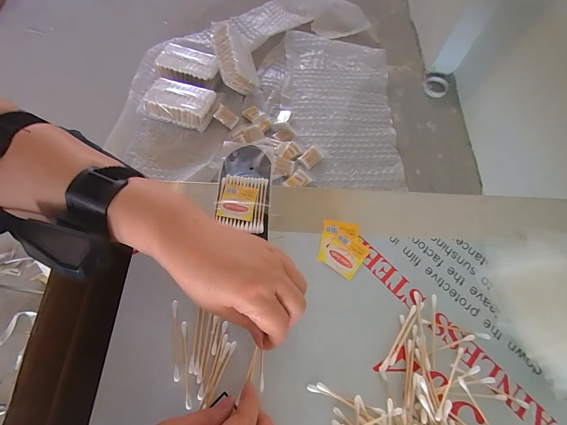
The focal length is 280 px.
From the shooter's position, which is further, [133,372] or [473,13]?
[473,13]

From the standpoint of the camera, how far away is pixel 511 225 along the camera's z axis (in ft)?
1.113

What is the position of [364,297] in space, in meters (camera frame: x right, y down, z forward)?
(0.084, 0.088, 0.295)

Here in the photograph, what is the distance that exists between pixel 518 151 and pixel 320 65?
28.36 inches

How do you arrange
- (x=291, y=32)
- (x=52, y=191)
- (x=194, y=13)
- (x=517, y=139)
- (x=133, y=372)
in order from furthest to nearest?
(x=194, y=13) > (x=291, y=32) > (x=517, y=139) > (x=133, y=372) > (x=52, y=191)

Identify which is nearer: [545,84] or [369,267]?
[369,267]

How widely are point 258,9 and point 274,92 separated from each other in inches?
17.04

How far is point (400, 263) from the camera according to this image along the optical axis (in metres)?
0.315

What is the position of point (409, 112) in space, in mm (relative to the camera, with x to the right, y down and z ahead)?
(445, -353, 1004)

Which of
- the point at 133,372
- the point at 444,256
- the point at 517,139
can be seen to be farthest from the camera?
the point at 517,139

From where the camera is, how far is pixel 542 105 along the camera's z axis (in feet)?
2.697

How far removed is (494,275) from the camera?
0.310 metres

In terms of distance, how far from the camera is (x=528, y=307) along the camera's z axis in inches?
11.47

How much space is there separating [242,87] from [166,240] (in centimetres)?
85.5

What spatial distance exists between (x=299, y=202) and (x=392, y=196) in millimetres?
112

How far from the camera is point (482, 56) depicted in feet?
3.148

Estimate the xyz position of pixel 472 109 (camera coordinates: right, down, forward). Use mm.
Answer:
(643, -350, 972)

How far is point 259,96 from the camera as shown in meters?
1.018

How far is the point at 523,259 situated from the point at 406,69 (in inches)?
40.32

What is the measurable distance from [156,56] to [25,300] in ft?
2.705

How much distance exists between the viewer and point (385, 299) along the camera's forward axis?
0.297m

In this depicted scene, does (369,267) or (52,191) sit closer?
(52,191)

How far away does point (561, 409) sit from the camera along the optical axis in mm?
261
